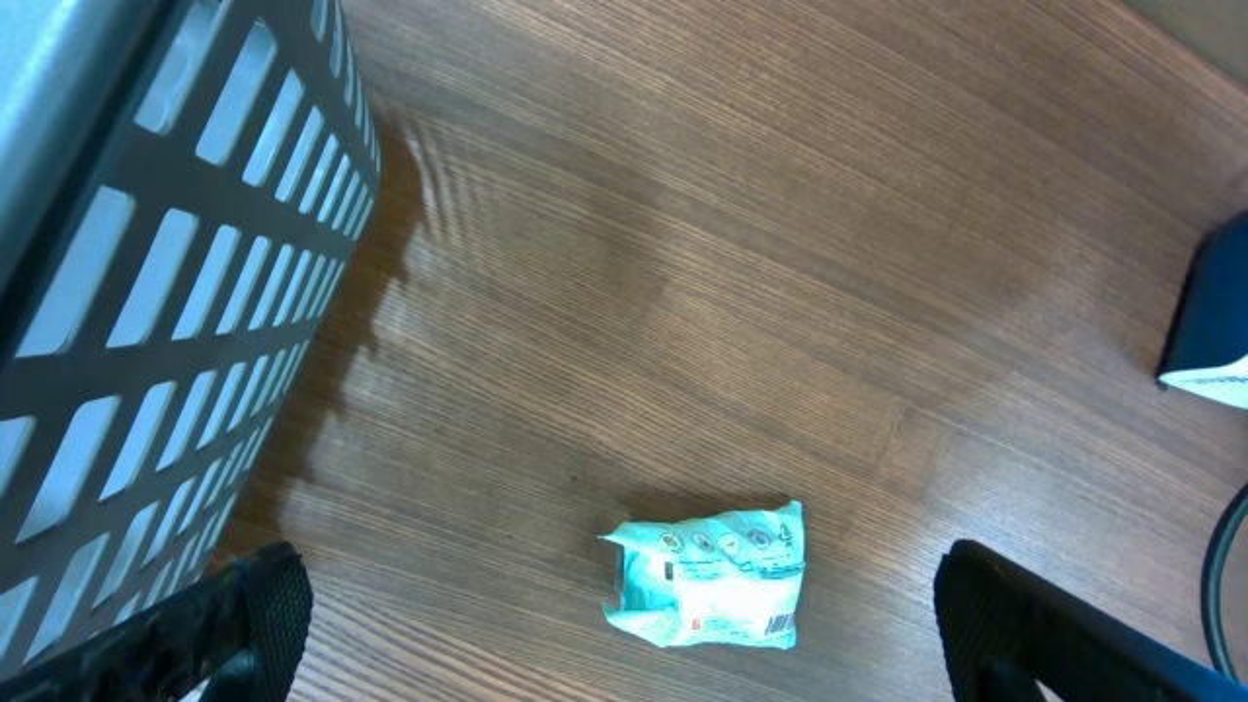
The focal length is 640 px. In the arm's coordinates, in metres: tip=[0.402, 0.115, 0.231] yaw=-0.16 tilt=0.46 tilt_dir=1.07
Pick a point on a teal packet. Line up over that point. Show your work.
Teal packet: pixel (712, 568)
Spot straight below the gripper: (549, 406)
Offset right in the image ≈ 0.079 m
Offset up in the image ≈ -0.077 m
Image right, in the arm's axes = (cos(yaw), sin(yaw)) = (cos(-0.16), sin(-0.16)) = (0.987, -0.159)
Image up, in the arm's axes = (-sin(yaw), cos(yaw)) = (0.159, 0.987)
Move = offset right · image right + offset up · image up = 0.079 · (0.987, -0.159) + (-0.077) · (0.159, 0.987) = (0.066, -0.089) m
New position = tip + move = (0.402, 0.115) + (0.066, -0.089) = (0.468, 0.026) m
Length of the move = √(0.066² + (-0.089)²) = 0.111 m
Lined up before the move (within 0.02 m)? 0.111 ≥ 0.02, so no
